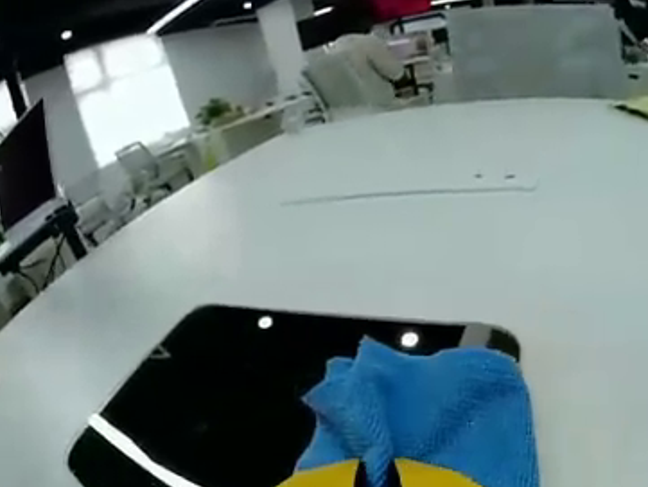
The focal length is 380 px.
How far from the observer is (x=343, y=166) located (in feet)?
1.847

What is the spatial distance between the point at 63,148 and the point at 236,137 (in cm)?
232.5

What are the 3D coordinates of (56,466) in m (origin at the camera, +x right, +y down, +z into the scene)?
(-0.183, 0.136, 0.169)

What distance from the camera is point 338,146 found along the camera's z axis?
0.723 m

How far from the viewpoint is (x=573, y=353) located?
14.3 centimetres

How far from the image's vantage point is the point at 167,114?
4909 mm

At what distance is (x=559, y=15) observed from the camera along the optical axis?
0.692 meters

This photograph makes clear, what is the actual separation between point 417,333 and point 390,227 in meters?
0.150

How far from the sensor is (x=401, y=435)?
108mm

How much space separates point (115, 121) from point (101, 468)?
523.0cm

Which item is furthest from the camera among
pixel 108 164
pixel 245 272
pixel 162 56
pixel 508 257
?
pixel 162 56

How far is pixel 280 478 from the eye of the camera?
13.1cm

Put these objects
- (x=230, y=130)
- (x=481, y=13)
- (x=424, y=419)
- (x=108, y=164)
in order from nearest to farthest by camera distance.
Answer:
(x=424, y=419), (x=481, y=13), (x=230, y=130), (x=108, y=164)

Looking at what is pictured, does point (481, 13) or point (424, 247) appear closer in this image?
point (424, 247)

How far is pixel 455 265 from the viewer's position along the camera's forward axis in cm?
24.2

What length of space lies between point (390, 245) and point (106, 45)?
5.625m

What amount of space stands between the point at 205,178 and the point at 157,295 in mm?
598

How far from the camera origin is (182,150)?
405.2cm

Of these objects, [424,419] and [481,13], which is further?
[481,13]

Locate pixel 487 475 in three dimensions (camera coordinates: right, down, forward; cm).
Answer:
(4.9, 6.9, 9.1)

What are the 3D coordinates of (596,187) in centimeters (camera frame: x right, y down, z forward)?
(25.2, -6.1, 28.5)

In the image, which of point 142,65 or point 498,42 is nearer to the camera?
point 498,42

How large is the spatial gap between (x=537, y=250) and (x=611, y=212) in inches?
3.65
